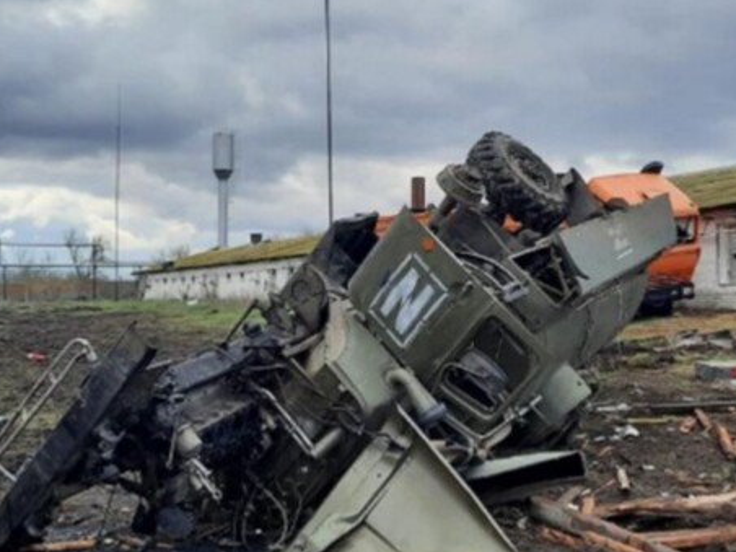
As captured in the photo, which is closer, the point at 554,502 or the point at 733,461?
the point at 554,502

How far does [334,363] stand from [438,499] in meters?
1.06

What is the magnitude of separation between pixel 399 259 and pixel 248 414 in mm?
1244

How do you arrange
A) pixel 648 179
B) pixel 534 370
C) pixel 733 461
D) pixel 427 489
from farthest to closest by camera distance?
pixel 648 179 → pixel 733 461 → pixel 534 370 → pixel 427 489

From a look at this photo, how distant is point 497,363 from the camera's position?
6.25 m

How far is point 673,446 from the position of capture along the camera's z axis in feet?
27.5

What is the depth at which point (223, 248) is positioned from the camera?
181 feet

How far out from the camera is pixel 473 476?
6.01 m

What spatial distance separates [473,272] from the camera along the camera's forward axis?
614 cm

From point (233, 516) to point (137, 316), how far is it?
2724 centimetres

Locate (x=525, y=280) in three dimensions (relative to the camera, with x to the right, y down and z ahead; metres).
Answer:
(0.97, 0.03, 6.32)

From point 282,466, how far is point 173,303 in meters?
39.9

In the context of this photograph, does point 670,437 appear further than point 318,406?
Yes

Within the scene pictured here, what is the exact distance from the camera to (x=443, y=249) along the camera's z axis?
5885mm

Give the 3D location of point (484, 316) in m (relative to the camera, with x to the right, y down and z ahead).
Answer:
(0.68, 0.24, 5.94)

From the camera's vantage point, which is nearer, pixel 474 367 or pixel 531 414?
pixel 474 367

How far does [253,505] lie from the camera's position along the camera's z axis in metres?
6.02

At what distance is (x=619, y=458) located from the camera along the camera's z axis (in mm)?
8034

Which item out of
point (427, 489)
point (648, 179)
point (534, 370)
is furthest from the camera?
point (648, 179)

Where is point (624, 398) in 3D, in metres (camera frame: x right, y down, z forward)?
(2.74, 1.31, 10.85)

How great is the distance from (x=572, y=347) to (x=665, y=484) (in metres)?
1.33

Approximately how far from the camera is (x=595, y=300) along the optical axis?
701cm

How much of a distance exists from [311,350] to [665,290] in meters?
15.0
